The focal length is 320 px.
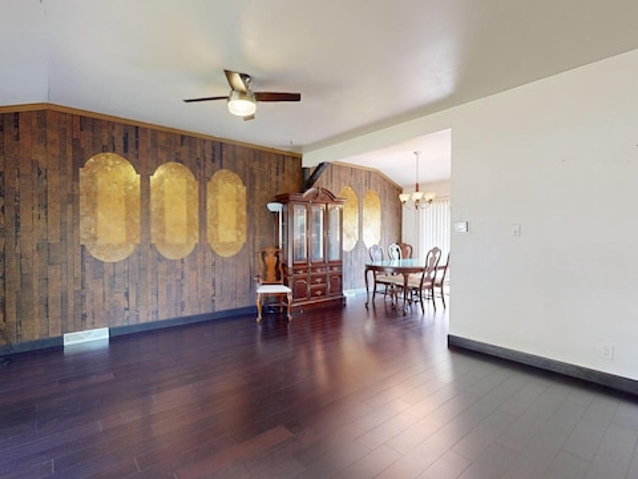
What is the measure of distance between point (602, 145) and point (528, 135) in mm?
544

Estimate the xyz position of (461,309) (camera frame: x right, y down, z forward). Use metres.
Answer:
(1.53, 0.77, 3.82)

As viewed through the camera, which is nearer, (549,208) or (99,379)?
(99,379)

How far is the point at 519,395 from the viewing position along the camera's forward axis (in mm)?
2741

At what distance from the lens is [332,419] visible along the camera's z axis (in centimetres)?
221

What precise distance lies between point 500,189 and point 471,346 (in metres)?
1.67

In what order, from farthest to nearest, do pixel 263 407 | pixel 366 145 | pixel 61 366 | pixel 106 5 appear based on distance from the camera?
pixel 366 145 > pixel 61 366 > pixel 263 407 > pixel 106 5

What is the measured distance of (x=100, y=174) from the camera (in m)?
3.61

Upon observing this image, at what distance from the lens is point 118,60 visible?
2398mm

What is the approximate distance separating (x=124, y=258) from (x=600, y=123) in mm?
4980

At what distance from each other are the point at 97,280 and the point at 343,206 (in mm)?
4282

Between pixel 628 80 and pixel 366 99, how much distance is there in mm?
2014

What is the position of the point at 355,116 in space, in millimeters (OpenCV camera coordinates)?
(406, -1498, 4033)

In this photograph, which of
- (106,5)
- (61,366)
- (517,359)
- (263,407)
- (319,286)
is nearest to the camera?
(106,5)

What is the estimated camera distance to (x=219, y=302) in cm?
475

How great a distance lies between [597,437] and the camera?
225 cm

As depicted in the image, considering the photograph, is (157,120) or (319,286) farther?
(319,286)

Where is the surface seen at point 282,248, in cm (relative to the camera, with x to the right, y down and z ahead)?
(-65, 14, 534)

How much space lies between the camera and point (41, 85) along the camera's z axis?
8.91 ft

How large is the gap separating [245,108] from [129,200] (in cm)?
223

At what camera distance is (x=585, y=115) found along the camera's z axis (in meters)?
3.06

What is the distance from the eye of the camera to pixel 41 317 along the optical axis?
10.6 ft

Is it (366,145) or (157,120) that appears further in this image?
(366,145)
